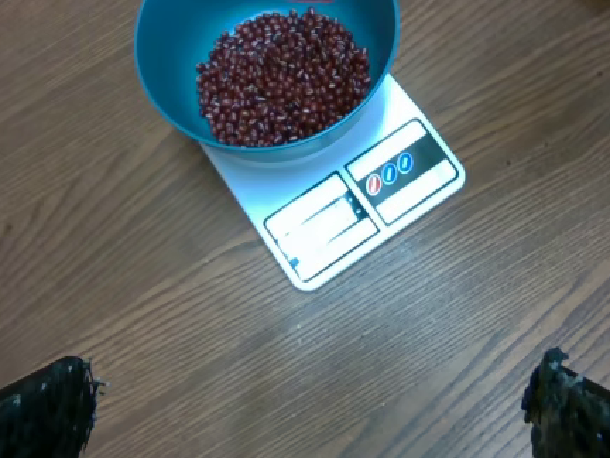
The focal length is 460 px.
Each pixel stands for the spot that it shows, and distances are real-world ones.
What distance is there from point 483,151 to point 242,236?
7.92 inches

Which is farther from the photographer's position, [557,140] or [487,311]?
[557,140]

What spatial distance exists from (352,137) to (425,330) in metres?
0.152

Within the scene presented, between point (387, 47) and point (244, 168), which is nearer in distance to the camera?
point (387, 47)

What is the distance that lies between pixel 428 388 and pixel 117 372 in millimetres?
230

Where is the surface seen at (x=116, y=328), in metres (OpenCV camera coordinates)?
(-0.146, 0.077, 0.359)

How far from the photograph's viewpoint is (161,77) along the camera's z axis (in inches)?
12.14

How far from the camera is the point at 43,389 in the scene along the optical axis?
0.081m

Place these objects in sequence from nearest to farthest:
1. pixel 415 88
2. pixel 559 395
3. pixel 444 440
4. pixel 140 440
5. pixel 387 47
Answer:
pixel 559 395
pixel 387 47
pixel 444 440
pixel 140 440
pixel 415 88

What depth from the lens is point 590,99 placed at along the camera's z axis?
355 millimetres

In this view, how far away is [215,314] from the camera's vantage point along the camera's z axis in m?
0.352

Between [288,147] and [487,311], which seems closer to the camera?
[288,147]

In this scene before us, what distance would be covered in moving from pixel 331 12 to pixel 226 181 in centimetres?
15.2

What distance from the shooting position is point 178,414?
0.338 meters

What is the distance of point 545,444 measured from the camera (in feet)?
0.301

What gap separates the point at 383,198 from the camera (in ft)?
1.113

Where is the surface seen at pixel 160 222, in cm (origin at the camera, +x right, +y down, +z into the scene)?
(-11.7, -0.5, 37.4)

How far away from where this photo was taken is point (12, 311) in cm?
37.2

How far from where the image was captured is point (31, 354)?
36.2 cm

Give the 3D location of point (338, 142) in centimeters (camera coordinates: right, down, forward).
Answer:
(2.5, -6.6, 34.8)

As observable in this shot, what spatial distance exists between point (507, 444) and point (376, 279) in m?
0.142

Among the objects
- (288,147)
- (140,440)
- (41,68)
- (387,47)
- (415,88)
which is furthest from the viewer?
(41,68)

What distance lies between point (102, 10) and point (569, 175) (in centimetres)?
43.6
